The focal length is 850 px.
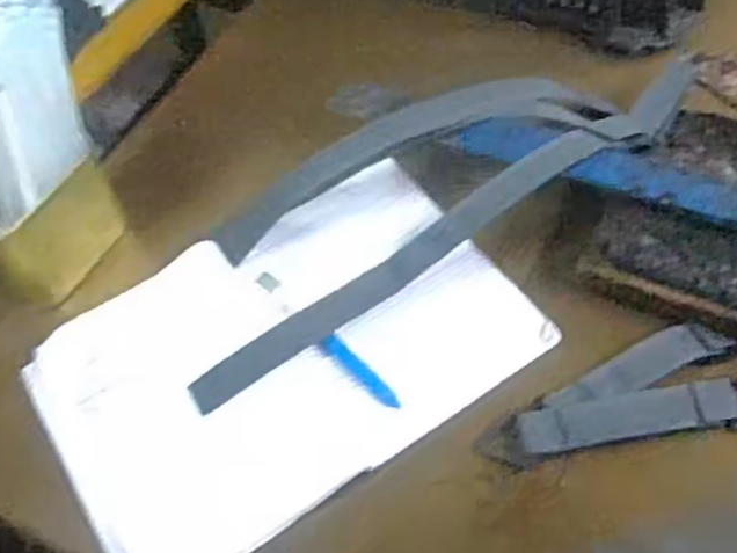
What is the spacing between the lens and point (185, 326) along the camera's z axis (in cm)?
57.4

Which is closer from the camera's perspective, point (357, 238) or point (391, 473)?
point (391, 473)

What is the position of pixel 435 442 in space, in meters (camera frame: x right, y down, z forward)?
(0.040, 0.100, 0.507)

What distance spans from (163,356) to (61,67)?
19.1cm

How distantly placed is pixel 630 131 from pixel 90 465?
0.392 meters

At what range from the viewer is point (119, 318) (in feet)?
1.917

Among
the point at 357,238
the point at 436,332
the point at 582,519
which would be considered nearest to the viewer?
the point at 582,519

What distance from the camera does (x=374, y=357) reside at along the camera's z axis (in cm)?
53.7

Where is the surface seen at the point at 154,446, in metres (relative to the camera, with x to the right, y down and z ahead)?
(-0.129, 0.104, 0.527)

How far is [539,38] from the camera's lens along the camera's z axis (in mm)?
733

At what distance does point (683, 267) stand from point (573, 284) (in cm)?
7.2

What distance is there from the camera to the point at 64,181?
0.588 metres

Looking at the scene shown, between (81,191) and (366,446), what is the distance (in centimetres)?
27.2

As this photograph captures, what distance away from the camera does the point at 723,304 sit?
1.618 feet

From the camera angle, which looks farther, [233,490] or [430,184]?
[430,184]

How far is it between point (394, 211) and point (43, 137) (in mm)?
236

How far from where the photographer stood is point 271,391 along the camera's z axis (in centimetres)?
53.9

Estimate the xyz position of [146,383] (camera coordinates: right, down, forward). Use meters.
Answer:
(-0.142, 0.069, 0.558)

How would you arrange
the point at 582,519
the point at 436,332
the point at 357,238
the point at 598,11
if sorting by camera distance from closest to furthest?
the point at 582,519 < the point at 436,332 < the point at 357,238 < the point at 598,11

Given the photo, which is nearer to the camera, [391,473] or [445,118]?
[391,473]

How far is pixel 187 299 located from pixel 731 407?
1.167 ft

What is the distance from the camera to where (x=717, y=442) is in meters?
0.479

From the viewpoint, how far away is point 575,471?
0.487 metres
